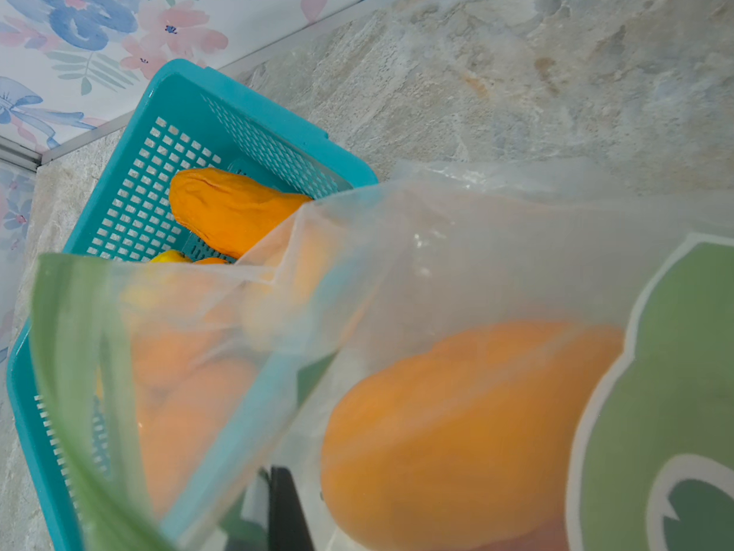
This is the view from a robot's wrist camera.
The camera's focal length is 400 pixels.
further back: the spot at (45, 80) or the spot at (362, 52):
the spot at (45, 80)
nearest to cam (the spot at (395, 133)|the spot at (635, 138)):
the spot at (635, 138)
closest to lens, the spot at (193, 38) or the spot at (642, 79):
the spot at (642, 79)
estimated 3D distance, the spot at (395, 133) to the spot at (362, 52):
90 mm
